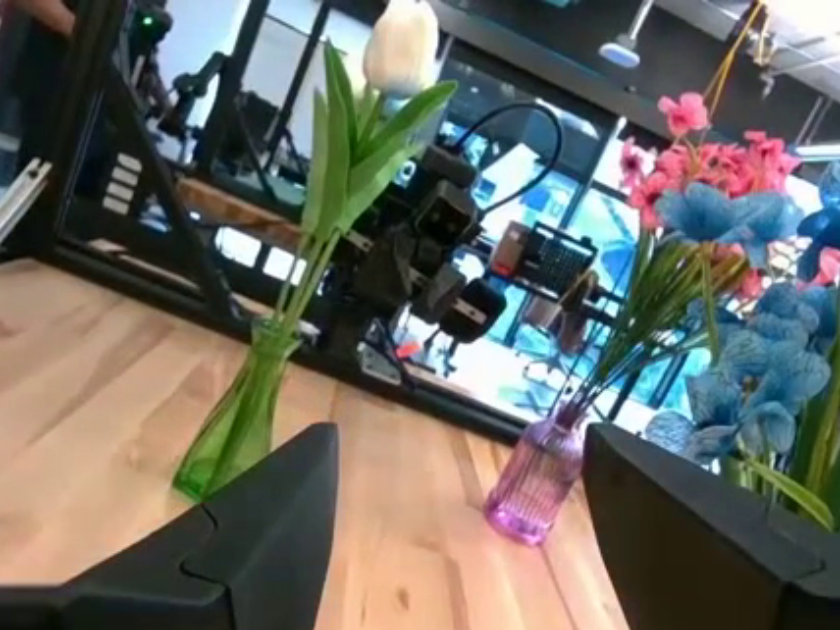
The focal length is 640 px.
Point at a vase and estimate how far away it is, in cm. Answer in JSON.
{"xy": [230, 444], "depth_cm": 43.4}
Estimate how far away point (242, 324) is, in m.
0.760
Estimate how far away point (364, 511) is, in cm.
48.9
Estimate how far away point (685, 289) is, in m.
0.498
